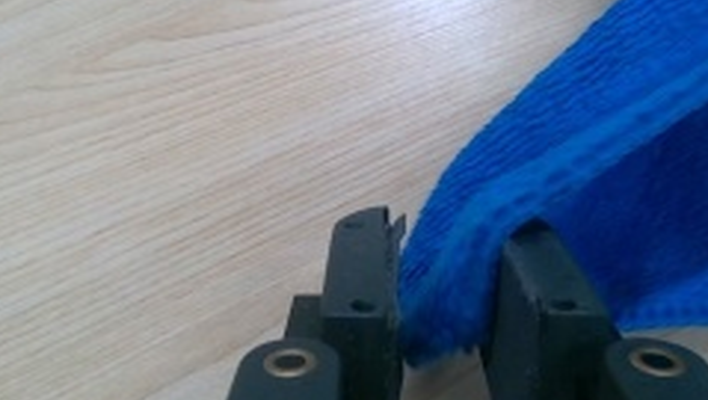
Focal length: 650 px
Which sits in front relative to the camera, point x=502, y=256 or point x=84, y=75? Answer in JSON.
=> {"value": "point x=502, y=256"}
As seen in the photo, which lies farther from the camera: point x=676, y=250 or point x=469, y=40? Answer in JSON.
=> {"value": "point x=469, y=40"}
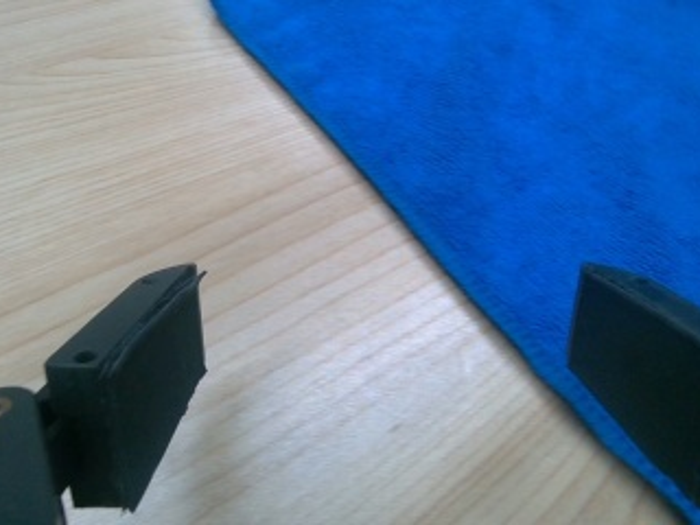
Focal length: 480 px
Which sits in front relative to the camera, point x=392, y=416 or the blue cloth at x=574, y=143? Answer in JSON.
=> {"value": "point x=392, y=416"}
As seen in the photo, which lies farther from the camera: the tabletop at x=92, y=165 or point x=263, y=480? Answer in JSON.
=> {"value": "tabletop at x=92, y=165"}
